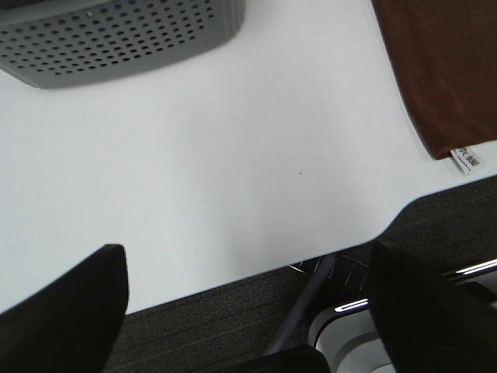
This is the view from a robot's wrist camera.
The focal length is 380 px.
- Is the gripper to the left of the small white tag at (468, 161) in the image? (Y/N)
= Y
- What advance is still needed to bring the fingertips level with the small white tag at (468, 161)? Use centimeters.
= 22.3
